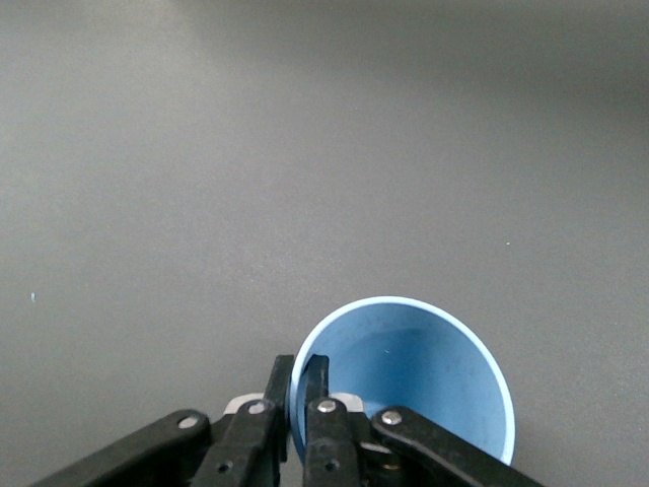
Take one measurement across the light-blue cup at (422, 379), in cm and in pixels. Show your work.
Actual size ≈ 7.6 cm
Edges: (291, 376), (505, 381)
Size in pixels = sqrt((505 - 291)^2 + (381 - 376)^2) = 214 px
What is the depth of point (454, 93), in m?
0.32
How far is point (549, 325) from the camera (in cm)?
23.6
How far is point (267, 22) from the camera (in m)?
0.39
